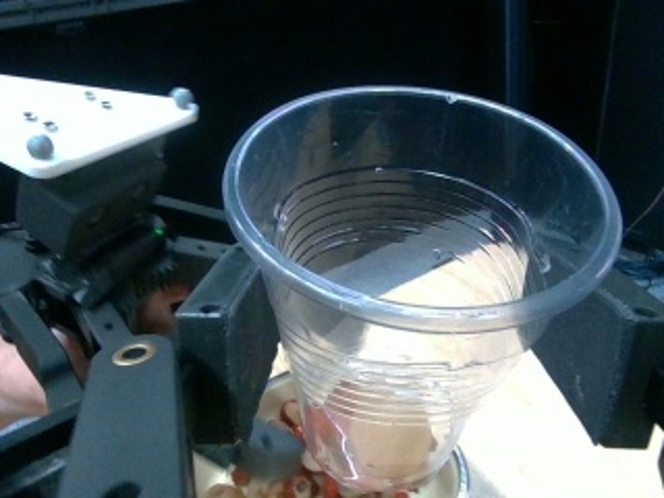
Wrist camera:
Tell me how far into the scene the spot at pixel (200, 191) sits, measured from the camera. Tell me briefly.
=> Around 1.087 m.
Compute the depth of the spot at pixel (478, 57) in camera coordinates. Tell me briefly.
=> Approximately 1.355 m.
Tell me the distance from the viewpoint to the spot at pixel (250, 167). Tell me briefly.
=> 0.086 m.
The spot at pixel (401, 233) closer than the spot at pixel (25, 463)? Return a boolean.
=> False
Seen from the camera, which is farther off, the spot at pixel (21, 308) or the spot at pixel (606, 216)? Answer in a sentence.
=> I'd go with the spot at pixel (21, 308).
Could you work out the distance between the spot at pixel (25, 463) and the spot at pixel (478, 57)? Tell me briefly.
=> Roughly 1.512 m in a straight line.
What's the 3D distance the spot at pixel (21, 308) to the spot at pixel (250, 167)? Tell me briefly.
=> 0.113 m or so.
